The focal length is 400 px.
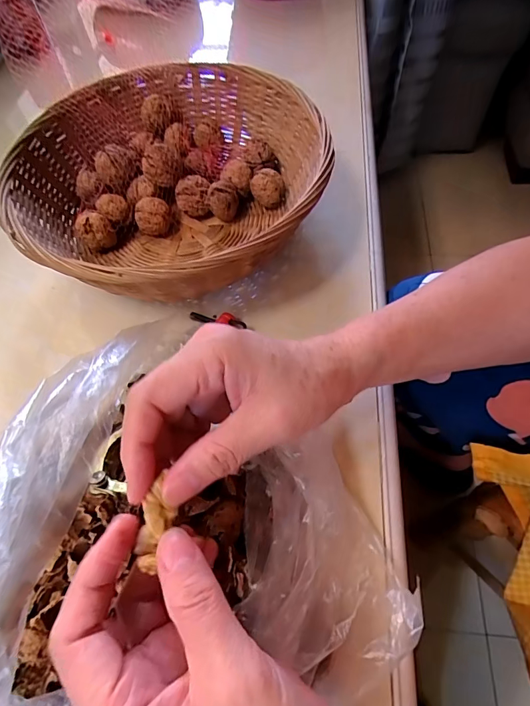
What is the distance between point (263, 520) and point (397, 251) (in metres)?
1.012

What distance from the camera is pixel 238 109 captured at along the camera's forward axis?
420 millimetres

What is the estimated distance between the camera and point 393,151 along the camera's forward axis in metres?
1.156

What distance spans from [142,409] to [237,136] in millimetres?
366

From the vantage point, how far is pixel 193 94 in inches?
16.51

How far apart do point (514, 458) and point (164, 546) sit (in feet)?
1.119

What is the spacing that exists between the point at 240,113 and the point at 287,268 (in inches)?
7.23

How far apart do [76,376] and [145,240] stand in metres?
0.196

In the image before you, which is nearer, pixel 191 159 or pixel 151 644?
pixel 151 644

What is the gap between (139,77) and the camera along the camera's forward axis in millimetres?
404

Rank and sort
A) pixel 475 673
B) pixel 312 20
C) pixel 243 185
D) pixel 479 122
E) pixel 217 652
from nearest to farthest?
pixel 217 652 < pixel 243 185 < pixel 475 673 < pixel 312 20 < pixel 479 122

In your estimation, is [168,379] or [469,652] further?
[469,652]

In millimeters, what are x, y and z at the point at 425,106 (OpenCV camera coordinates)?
(450, -690, 1153)

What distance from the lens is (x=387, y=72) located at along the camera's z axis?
3.236ft

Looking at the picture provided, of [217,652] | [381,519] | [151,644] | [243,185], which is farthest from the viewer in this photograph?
[243,185]

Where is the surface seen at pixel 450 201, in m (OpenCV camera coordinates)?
(0.567, -0.460, 1.243)

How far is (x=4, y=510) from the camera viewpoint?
6.55 inches

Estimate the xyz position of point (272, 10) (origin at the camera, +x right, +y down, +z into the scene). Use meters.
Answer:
(0.014, -0.602, 0.733)

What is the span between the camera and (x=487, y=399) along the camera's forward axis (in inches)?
13.31

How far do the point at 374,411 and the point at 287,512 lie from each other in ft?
0.333

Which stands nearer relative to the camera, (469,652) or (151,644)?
(151,644)

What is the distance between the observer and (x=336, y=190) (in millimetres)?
414

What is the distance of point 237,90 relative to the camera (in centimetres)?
40.9
